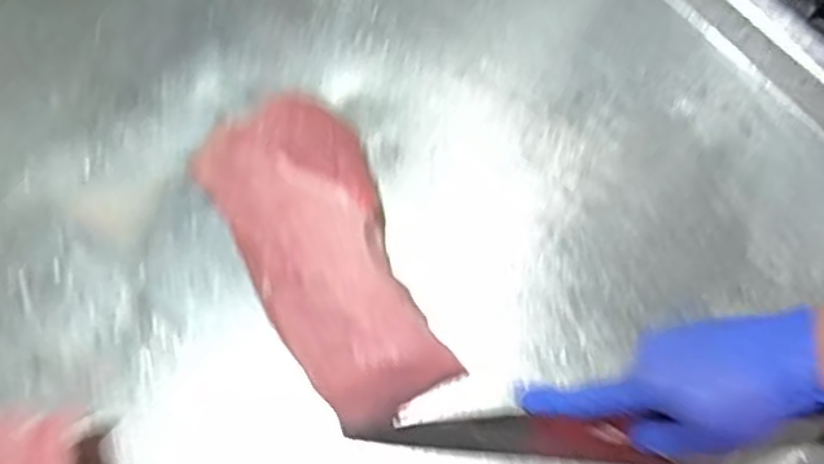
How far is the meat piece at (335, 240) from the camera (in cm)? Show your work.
Opposite edges: (229, 122), (389, 422)
True span ≈ 25.4 cm
Apparent span = sqrt((389 - 229)^2 + (422 - 122)^2) = 340 px
Focal length ≈ 790 px
Distance = focal length * true span / apparent span = 790 * 25.4 / 340 = 59.0 cm
